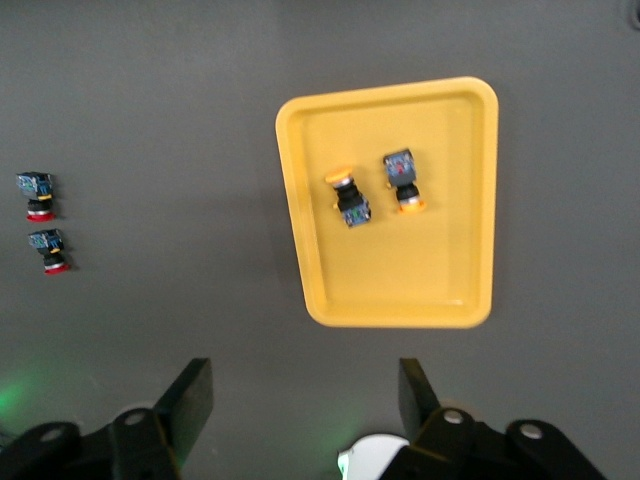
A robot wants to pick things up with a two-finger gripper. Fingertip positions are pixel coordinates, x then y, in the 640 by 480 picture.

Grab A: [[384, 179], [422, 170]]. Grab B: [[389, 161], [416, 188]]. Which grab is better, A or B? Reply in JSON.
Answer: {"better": "A", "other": "too_narrow"}

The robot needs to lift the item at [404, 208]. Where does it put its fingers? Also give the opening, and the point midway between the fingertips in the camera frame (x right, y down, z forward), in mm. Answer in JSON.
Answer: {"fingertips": [[384, 185], [424, 173]], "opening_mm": 54, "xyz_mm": [107, -81, 509]}

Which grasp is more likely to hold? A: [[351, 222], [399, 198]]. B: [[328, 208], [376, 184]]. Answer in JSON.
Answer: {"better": "B", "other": "blocked"}

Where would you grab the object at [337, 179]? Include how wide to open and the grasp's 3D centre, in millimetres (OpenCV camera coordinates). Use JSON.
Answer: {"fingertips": [[333, 201], [368, 185]], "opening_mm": 55, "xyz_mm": [38, -65, 531]}

